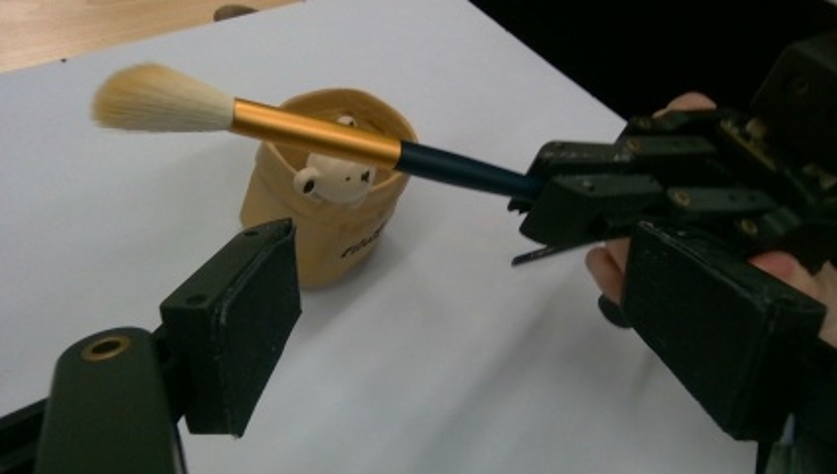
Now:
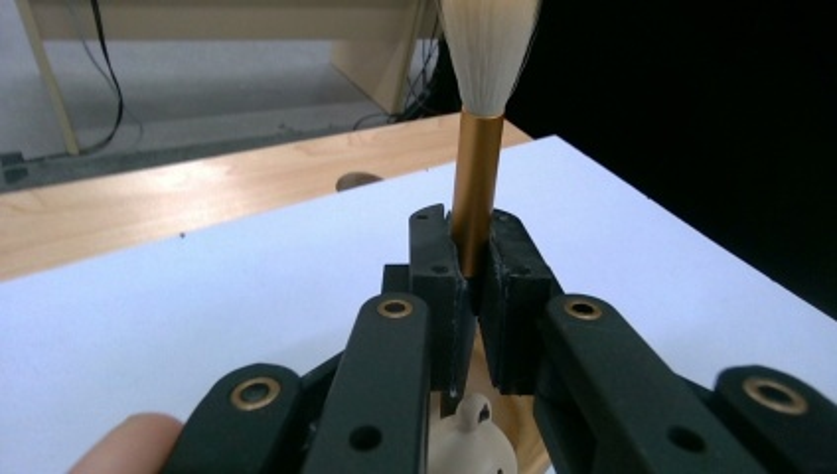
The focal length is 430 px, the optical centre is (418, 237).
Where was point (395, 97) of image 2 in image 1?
out of view
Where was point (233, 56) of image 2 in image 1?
out of view
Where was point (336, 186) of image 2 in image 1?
[214, 17]
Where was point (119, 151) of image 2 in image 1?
out of view
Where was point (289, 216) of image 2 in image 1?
[172, 43]
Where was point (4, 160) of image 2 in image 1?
out of view
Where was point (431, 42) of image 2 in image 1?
out of view
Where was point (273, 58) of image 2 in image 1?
out of view
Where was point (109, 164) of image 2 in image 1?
out of view
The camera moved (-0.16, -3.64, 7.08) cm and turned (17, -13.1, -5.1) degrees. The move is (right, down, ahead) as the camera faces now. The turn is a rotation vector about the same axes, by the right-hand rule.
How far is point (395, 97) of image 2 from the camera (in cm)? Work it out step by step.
Same point in image 1: out of view, so can't triangulate
Depth by eye ≈ 185.4 cm
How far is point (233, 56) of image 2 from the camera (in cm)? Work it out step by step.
Same point in image 1: out of view, so can't triangulate
Depth by eye ≈ 198.4 cm
